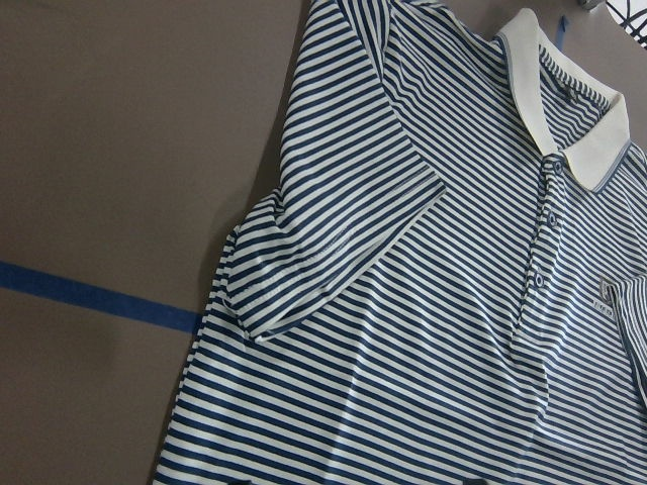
Q: Where along the depth axis is point (65,146), counting from the camera?
Options: 194.5 centimeters | 43.7 centimeters | 20.7 centimeters | 92.2 centimeters
A: 20.7 centimeters
Q: Looking at this photo, what's the depth of point (565,152)?
Options: 24.7 centimeters | 37.8 centimeters | 10.6 centimeters | 16.2 centimeters
A: 37.8 centimeters
Q: Report the depth value at point (259,446).
Options: 22.8 centimeters | 41.7 centimeters
A: 22.8 centimeters
